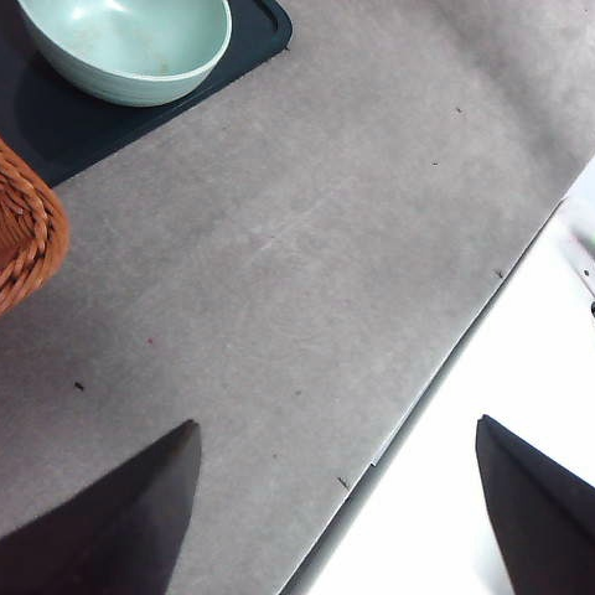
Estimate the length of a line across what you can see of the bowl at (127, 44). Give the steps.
Physical span ≈ 10.0 cm
Edges: (42, 53), (223, 53)
Span in the image = 223 - 42 = 181 px
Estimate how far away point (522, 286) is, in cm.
46.6
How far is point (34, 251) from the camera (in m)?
0.25
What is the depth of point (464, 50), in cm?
54.8
